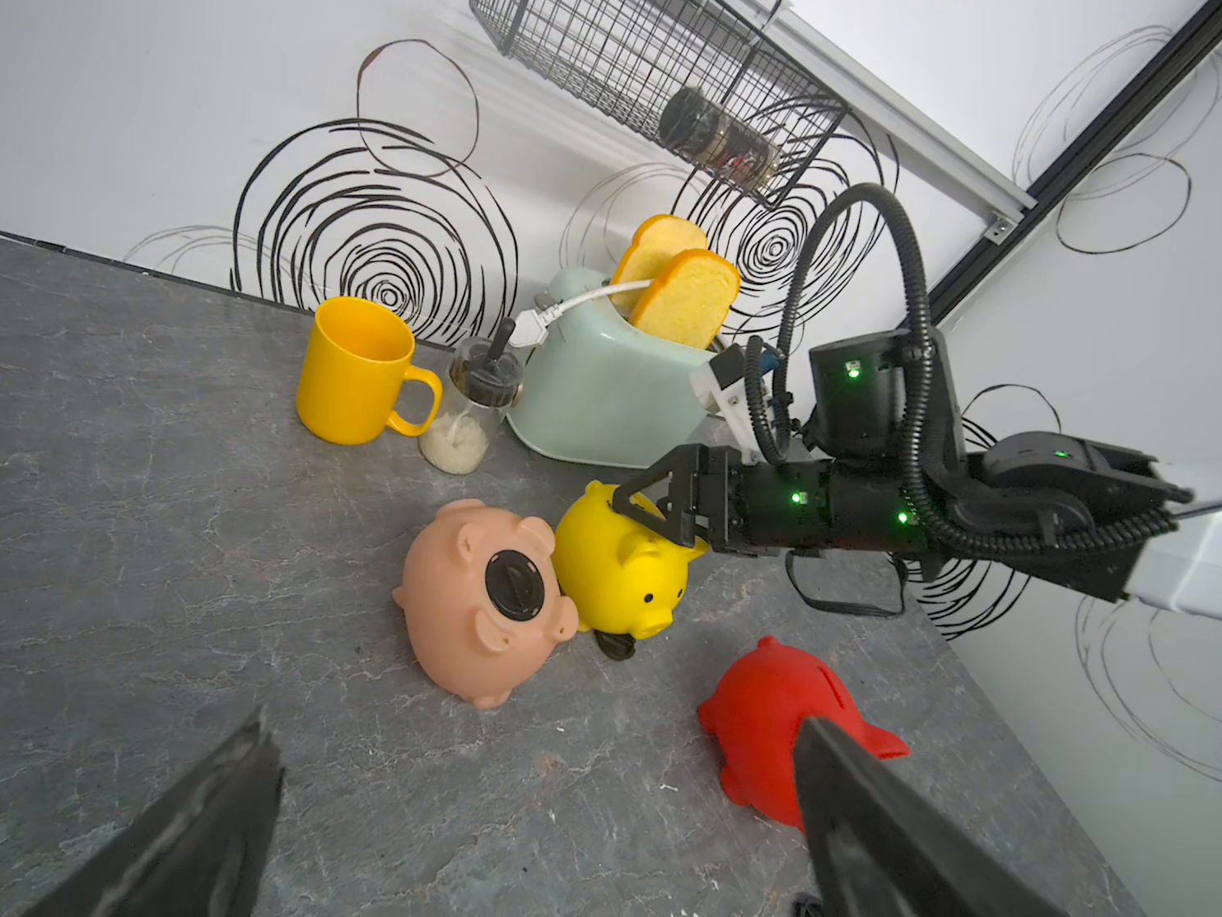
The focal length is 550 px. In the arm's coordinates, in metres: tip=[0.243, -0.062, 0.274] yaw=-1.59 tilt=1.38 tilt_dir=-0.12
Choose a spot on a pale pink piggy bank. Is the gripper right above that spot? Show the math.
Pale pink piggy bank: at (481, 599)
Where the gripper would land: below the image
Error right in the image ≈ 0.052 m
Error up in the image ≈ 0.154 m
Image right, in the arm's axes = (cos(yaw), sin(yaw)) = (cos(-1.59), sin(-1.59)) = (-0.019, -1.000)
Image up, in the arm's axes = (-sin(yaw), cos(yaw)) = (1.000, -0.019)
Move = error right × image right + error up × image up = 0.052 × (-0.019, -1.000) + 0.154 × (1.000, -0.019) = (0.153, -0.055) m
Target = tip + move = (0.243, -0.062) + (0.153, -0.055) = (0.396, -0.117) m
Distance to move = √(0.153² + (-0.055)²) = 0.163 m
Lined up (within 0.02 m)? 0.163 ≥ 0.02, so no
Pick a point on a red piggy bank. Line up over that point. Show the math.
Red piggy bank: at (777, 688)
Where the gripper would land: below the image
Error right in the image ≈ 0.288 m
Error up in the image ≈ 0.157 m
Image right, in the arm's axes = (cos(yaw), sin(yaw)) = (cos(-1.59), sin(-1.59)) = (-0.019, -1.000)
Image up, in the arm's axes = (-sin(yaw), cos(yaw)) = (1.000, -0.019)
Move = error right × image right + error up × image up = 0.288 × (-0.019, -1.000) + 0.157 × (1.000, -0.019) = (0.152, -0.291) m
Target = tip + move = (0.243, -0.062) + (0.152, -0.291) = (0.395, -0.353) m
Distance to move = √(0.152² + (-0.291)²) = 0.328 m
Lined up before the move (within 0.02 m)? 0.328 ≥ 0.02, so no
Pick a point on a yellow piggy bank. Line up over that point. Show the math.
Yellow piggy bank: at (617, 564)
Where the gripper would land: below the image
Error right in the image ≈ 0.166 m
Error up in the image ≈ 0.225 m
Image right, in the arm's axes = (cos(yaw), sin(yaw)) = (cos(-1.59), sin(-1.59)) = (-0.019, -1.000)
Image up, in the arm's axes = (-sin(yaw), cos(yaw)) = (1.000, -0.019)
Move = error right × image right + error up × image up = 0.166 × (-0.019, -1.000) + 0.225 × (1.000, -0.019) = (0.222, -0.170) m
Target = tip + move = (0.243, -0.062) + (0.222, -0.170) = (0.465, -0.232) m
Distance to move = √(0.222² + (-0.170)²) = 0.280 m
Lined up before the move (within 0.02 m)? 0.280 ≥ 0.02, so no
